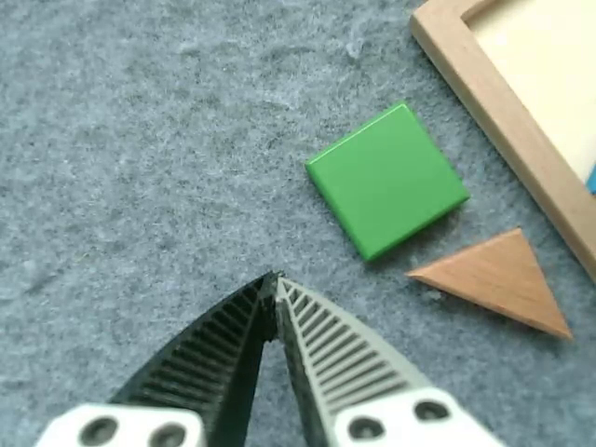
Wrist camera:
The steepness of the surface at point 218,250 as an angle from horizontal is 0 deg.
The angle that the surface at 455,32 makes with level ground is 4 deg.
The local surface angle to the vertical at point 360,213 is 88 deg.
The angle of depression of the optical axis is 84 deg.
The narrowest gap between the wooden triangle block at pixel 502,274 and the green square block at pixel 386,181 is 0.3 inches.
